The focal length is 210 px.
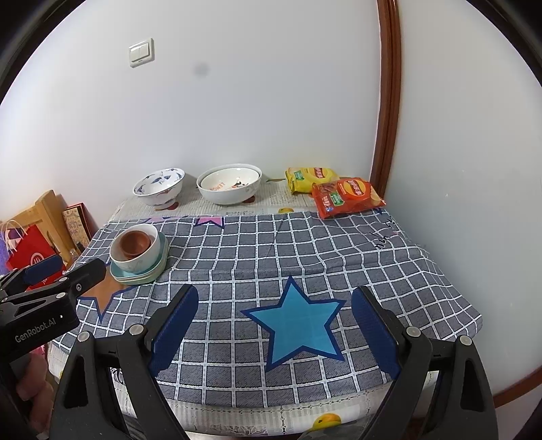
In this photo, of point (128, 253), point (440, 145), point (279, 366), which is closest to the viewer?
point (279, 366)

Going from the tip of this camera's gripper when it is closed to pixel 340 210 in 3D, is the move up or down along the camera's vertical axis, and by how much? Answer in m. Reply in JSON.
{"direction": "up", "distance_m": 0.087}

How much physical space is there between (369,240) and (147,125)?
2.465ft

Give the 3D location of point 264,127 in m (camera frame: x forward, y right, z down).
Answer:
(0.609, -0.035, -0.329)

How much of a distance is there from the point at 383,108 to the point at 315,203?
0.433 meters

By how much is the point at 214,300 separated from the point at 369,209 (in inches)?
18.25

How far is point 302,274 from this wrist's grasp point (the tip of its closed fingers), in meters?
0.256

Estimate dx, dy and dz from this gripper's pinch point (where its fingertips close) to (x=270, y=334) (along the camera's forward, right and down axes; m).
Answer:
(0.166, -0.008, 0.123)

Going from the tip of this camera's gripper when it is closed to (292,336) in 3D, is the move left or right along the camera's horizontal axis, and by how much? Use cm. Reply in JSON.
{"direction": "right", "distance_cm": 2.6}

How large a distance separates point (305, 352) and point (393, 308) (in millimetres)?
176

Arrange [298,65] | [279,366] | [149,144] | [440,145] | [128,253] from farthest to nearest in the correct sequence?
[149,144] > [298,65] > [440,145] > [128,253] > [279,366]

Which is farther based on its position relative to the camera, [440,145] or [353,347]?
[440,145]

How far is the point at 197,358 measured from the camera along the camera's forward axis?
0.258 meters

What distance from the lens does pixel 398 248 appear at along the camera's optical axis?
15.99 inches

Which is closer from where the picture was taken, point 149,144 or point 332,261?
point 332,261

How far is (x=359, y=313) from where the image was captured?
0.332 feet

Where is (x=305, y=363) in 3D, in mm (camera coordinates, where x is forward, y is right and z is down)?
(256, 44, 191)

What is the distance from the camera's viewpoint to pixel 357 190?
523mm

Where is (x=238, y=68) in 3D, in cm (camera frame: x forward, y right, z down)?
(48.2, -10.8, -48.9)

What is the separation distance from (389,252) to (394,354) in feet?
1.294

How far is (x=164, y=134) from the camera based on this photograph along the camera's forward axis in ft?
1.877

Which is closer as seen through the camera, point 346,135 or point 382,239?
point 382,239

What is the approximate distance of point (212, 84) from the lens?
0.502 metres

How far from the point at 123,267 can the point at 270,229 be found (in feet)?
1.111

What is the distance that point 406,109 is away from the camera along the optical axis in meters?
0.491

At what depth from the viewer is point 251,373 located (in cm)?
24.4

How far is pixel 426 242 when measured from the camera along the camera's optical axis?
0.515 meters
